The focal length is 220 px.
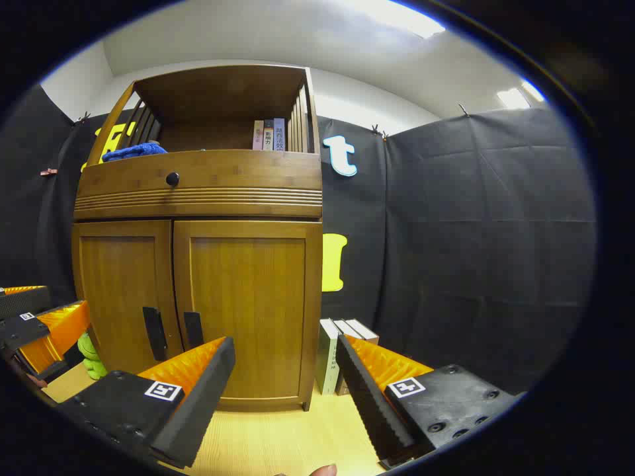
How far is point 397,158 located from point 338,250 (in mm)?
805

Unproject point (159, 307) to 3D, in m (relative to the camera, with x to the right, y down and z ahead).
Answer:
(-0.299, 0.154, 0.305)

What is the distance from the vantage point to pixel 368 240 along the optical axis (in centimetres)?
120.7

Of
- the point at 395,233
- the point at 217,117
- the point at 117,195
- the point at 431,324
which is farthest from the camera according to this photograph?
the point at 395,233

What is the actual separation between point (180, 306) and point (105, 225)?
25.2 centimetres

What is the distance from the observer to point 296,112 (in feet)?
2.208

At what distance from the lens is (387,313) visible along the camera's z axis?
1164mm

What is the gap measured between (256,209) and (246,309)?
0.218 metres

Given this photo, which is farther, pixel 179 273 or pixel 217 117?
pixel 217 117

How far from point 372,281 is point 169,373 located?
123.3 cm

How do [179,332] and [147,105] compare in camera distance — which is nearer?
[179,332]

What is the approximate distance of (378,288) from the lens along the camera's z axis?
1.229 metres

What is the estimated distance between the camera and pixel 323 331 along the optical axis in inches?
23.55

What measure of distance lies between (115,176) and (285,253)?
0.415 metres

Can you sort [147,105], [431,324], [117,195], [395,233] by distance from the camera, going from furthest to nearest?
[395,233]
[431,324]
[147,105]
[117,195]

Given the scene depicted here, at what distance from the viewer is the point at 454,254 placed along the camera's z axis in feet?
2.889

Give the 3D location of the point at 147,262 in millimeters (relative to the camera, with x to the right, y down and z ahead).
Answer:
(-315, 51, 301)

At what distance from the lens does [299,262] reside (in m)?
0.396

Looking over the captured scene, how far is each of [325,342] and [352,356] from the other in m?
0.529

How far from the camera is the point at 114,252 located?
274mm

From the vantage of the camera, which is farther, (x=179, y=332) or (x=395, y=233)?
(x=395, y=233)

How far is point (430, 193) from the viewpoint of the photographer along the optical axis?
40.74 inches

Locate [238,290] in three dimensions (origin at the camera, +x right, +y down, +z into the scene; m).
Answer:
(-0.144, 0.112, 0.361)
